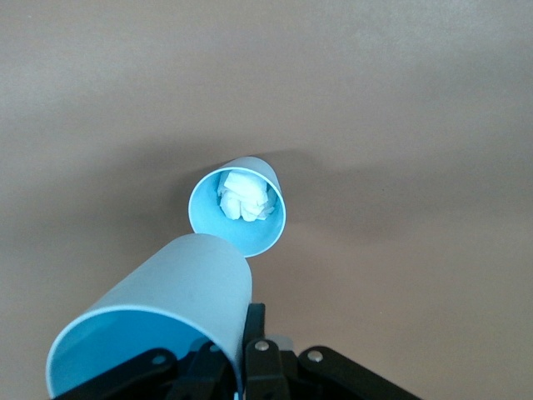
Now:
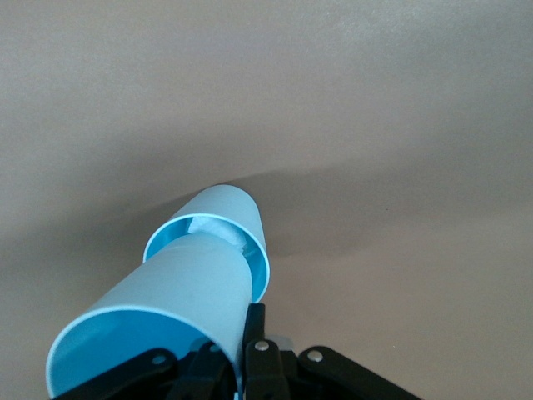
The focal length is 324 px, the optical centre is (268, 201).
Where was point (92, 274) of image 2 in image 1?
[131, 225]
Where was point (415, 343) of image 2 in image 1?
[399, 313]
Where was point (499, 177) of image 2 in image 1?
[478, 171]
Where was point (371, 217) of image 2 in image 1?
[369, 196]
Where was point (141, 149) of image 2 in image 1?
[187, 122]
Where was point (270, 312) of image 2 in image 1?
[277, 272]
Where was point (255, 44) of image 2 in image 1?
[288, 45]
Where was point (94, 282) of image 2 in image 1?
[132, 233]
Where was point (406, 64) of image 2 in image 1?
[407, 71]
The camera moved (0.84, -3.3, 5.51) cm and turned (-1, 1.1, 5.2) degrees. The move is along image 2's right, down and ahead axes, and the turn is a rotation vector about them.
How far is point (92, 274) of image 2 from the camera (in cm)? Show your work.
Same point in image 1: (131, 225)
Lens distortion: small
Corrected for the turn = (131, 225) rotated by (1, -1.1, -5.2) degrees = (126, 232)
Disparity in y = 232 - 274 = -42 px
Pixels from centre = 232 - 201 = 31 px
Depth = (focal length * move down - pixels from centre * move ahead) / disparity = (324 * (-3.3) - 31 * 5.51) / (-42) = (-1069.2 - 170.81) / (-42) = -1240.01 / (-42) = 29.5 cm
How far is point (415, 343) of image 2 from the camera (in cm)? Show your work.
Same point in image 1: (399, 313)
Lens distortion: small
Corrected for the turn = (399, 313) rotated by (1, -1.1, -5.2) degrees = (400, 294)
Disparity in y = 294 - 343 = -49 px
Pixels from centre = 294 - 201 = 93 px
Depth = (focal length * move down - pixels from centre * move ahead) / disparity = (324 * (-3.3) - 93 * 5.51) / (-49) = (-1069.2 - 512.43) / (-49) = -1581.63 / (-49) = 32.3 cm
